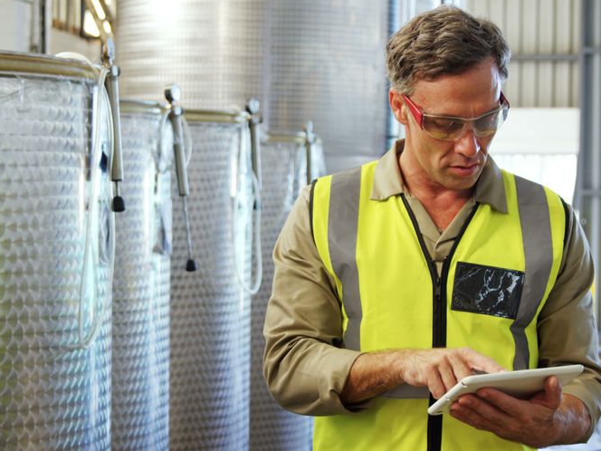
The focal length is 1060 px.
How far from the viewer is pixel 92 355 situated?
2.86 meters

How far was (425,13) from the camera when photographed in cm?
192

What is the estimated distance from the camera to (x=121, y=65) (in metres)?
5.83

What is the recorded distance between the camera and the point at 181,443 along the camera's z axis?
427cm

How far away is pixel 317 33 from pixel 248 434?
216cm

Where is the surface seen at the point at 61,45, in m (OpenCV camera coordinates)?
(-1.89, -1.42, 8.32)

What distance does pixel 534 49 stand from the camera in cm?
1414

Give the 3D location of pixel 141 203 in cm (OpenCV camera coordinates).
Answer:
(-54, -7, 356)

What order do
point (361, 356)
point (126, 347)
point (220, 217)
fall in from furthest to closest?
point (220, 217) > point (126, 347) > point (361, 356)

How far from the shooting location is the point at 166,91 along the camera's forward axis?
358 centimetres

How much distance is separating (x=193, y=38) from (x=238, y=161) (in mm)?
1457

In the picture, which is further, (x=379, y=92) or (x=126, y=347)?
(x=379, y=92)

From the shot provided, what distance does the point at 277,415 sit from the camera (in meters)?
5.16

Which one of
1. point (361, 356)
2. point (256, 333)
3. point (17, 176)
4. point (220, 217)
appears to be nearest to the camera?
point (361, 356)

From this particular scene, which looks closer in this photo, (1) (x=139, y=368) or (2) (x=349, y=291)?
(2) (x=349, y=291)

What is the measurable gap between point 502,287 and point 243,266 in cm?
270

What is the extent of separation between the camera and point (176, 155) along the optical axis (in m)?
3.69

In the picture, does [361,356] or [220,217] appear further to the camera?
[220,217]

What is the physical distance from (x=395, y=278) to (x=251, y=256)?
9.26 ft

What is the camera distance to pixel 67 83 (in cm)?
267

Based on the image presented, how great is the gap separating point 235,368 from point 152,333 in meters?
0.82

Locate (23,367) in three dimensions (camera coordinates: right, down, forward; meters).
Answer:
(-0.70, 0.36, 2.67)

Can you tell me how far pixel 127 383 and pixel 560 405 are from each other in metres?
2.05
